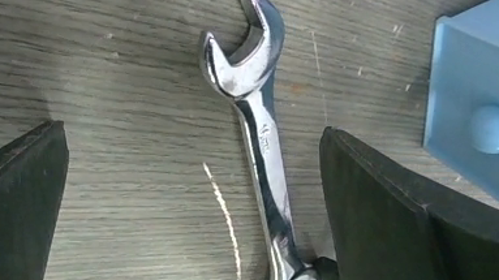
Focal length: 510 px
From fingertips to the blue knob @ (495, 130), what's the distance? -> Around 128mm.
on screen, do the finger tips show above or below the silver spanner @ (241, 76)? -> Below.
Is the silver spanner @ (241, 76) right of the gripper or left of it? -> Right.
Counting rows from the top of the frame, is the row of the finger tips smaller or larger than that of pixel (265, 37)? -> Larger.
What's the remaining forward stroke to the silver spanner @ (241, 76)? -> Around 27mm.
